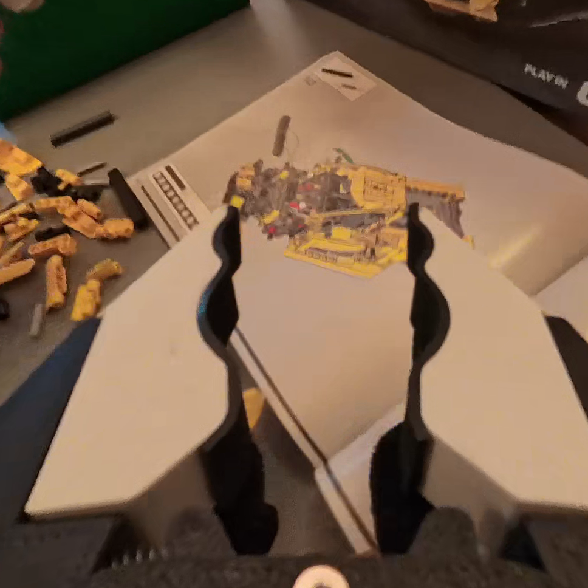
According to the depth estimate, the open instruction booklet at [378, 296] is 235 millimeters from the camera.
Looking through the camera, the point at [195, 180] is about 348 millimeters away.
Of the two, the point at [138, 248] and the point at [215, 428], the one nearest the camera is the point at [215, 428].
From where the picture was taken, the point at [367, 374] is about 219 millimeters away.
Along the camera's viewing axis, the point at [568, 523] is 60 millimeters out.
